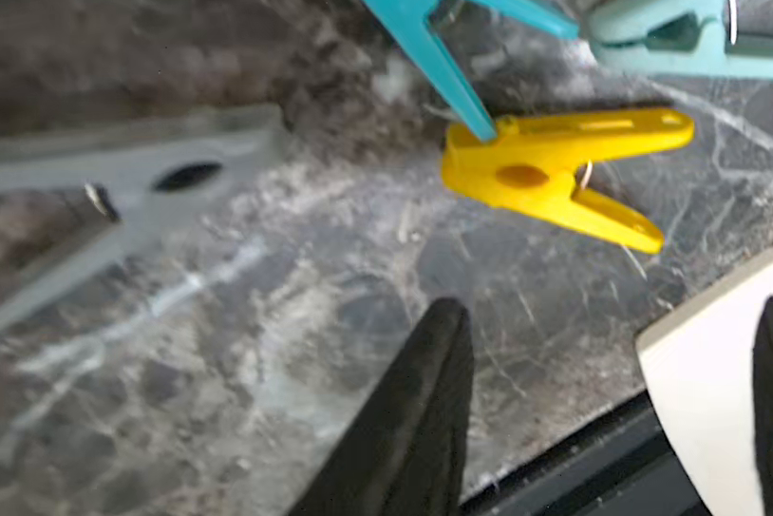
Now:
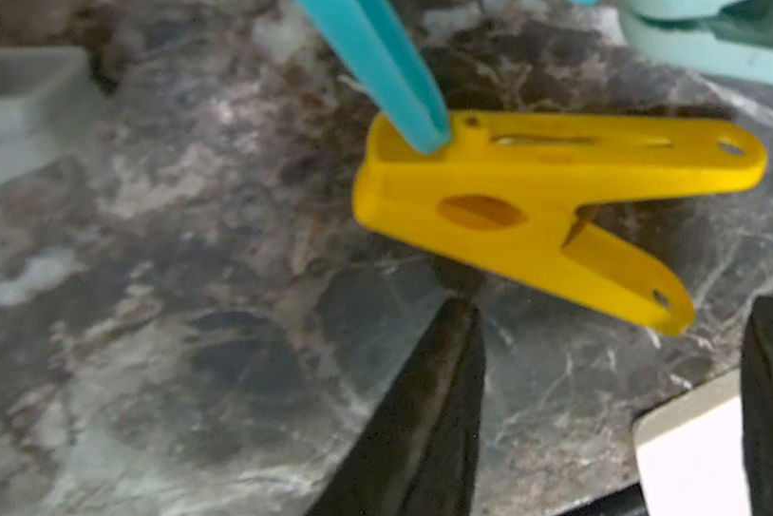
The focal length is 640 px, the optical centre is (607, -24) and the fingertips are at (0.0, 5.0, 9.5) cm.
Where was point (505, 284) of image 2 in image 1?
[540, 229]
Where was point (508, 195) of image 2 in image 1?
[536, 163]
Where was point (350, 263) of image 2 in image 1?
[435, 231]
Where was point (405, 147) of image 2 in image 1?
[472, 138]
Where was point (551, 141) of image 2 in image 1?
[557, 130]
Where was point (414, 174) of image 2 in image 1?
[478, 154]
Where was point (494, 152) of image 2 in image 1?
[524, 139]
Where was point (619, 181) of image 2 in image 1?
[603, 148]
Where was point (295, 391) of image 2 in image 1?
[402, 330]
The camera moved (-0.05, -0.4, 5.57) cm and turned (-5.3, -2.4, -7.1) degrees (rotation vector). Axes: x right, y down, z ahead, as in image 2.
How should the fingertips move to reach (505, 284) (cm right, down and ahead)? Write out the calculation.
Match in image 1: (540, 229)
Lens distortion: small
Without the rotation = (540, 229) rotated by (5.3, 2.4, 7.1) degrees = (543, 154)
Disparity in y = 154 - 284 = -130 px
Pixels from centre = 154 - (-24) = 178 px
Depth = (focal length * move down - pixels from centre * move ahead) / disparity = (640 * (-0.4) - 178 * 5.57) / (-130) = (-256 - 991.46) / (-130) = -1247.46 / (-130) = 9.6 cm
Right of the camera: about -1.5 cm
Down from the camera: about 4.3 cm
From the fingertips = (right, down, depth) - fingertips = (-1.5, 4.3, 9.6) - (0.0, 5.0, 9.5) = (-1.5, -0.7, 0.1) cm
Between the fingers? yes
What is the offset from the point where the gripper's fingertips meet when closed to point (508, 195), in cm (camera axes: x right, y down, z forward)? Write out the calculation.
Match in image 1: (536, 163)
Lens distortion: small
Without the rotation = (536, 163) rotated by (5.3, 2.4, 7.1) degrees = (546, 92)
Disparity in y = 92 - 195 = -103 px
Pixels from centre = 92 - (-24) = 116 px
Depth = (focal length * move down - pixels from centre * move ahead) / disparity = (640 * (-0.4) - 116 * 5.57) / (-103) = (-256 - 646.12) / (-103) = -902.12 / (-103) = 8.8 cm
Right of the camera: about -1.4 cm
Down from the camera: about 2.8 cm
From the fingertips = (right, down, depth) - fingertips = (-1.4, 2.8, 8.8) - (0.0, 5.0, 9.5) = (-1.4, -2.2, -0.7) cm
Between the fingers? no
